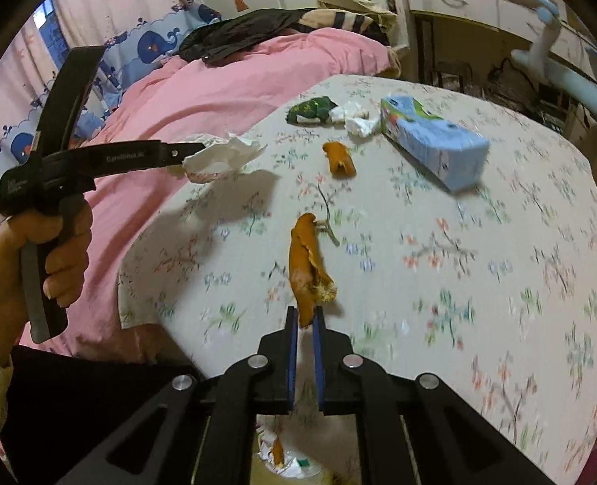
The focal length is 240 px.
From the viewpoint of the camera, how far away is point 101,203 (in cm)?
24.7

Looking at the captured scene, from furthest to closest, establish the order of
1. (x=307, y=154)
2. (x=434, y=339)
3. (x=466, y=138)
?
(x=307, y=154), (x=466, y=138), (x=434, y=339)

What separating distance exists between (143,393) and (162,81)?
1183 mm

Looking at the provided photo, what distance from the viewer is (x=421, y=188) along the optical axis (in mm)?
189

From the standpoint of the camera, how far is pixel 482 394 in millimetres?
87

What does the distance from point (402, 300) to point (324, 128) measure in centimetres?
23.0

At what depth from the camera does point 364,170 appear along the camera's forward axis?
0.218 m

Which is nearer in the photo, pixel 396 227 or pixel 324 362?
pixel 324 362

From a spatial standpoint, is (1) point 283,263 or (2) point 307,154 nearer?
(1) point 283,263

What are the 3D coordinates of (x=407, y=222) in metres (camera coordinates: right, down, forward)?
(0.083, -0.016, 0.172)

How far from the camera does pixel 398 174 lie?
0.205 metres

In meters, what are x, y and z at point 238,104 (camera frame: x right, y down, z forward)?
(-0.097, -0.223, 0.339)

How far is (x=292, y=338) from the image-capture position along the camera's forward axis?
91mm

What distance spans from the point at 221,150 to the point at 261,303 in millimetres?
120

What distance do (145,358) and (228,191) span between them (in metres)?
0.283

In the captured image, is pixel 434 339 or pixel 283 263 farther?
pixel 283 263

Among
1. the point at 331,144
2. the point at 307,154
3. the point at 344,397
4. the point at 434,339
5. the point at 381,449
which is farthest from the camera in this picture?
the point at 307,154

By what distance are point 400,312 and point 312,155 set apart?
0.184 m

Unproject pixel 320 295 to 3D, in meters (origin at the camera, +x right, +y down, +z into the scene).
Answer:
(0.012, 0.028, 0.129)

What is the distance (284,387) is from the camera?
64 mm

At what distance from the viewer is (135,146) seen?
0.114 meters

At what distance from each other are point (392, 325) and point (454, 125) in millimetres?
197

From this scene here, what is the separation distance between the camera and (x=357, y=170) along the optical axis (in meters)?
0.219
